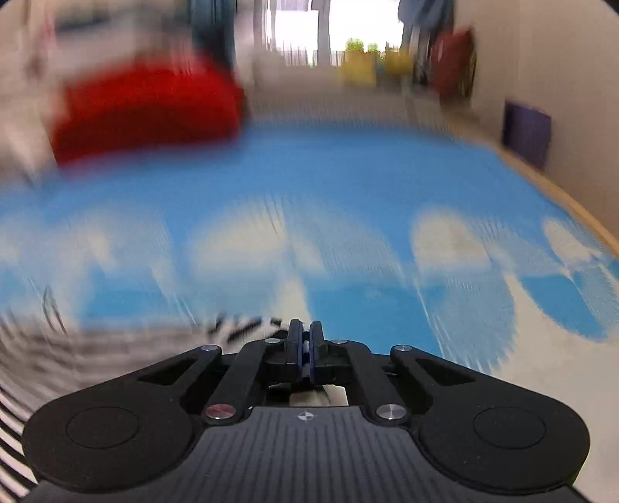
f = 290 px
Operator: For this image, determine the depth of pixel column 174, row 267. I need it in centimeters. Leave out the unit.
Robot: 32.9
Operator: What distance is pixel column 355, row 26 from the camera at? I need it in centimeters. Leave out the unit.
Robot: 147.7
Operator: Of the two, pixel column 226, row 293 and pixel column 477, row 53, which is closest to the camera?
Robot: pixel column 226, row 293
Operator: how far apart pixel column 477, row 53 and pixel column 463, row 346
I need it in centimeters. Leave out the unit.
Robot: 128.5
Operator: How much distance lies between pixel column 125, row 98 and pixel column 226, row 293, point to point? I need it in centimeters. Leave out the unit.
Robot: 60.6
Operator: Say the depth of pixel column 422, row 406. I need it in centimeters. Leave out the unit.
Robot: 6.3
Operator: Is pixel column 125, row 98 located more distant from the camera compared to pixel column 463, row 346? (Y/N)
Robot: Y
